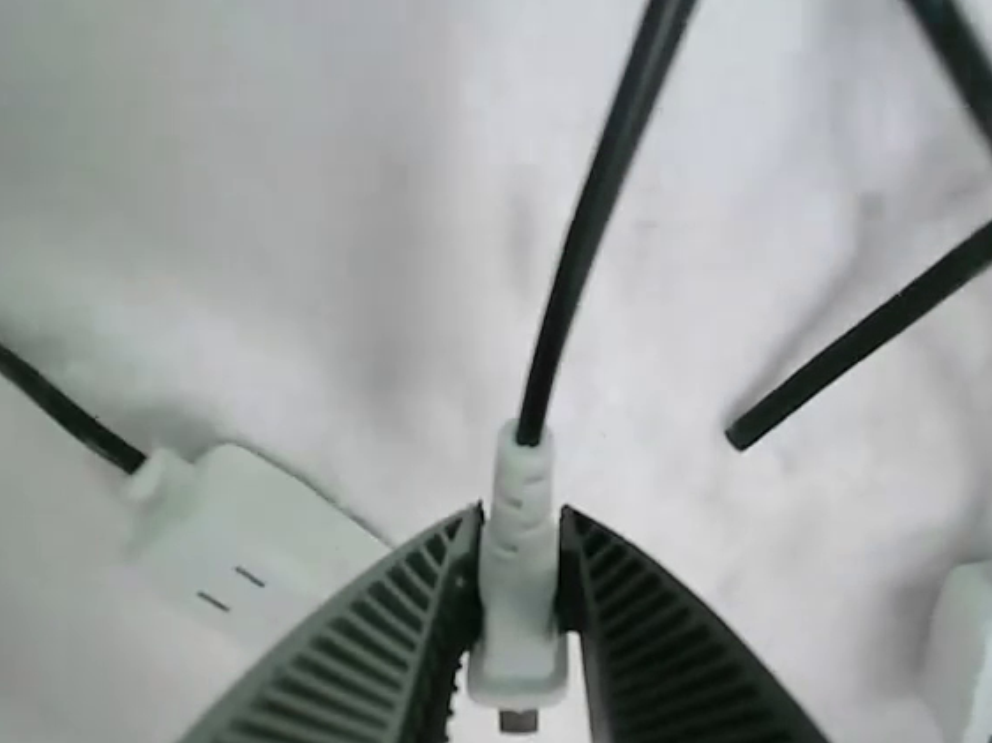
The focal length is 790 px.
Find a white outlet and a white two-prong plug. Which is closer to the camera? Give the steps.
White outlet: at (239, 558), depth ≈ 15.5 cm
White two-prong plug: at (516, 604), depth ≈ 11.5 cm
Comparison: 11.5 < 15.5
Answer: white two-prong plug
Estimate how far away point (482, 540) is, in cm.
11.8
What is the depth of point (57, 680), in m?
0.208
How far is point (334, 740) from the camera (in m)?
0.083
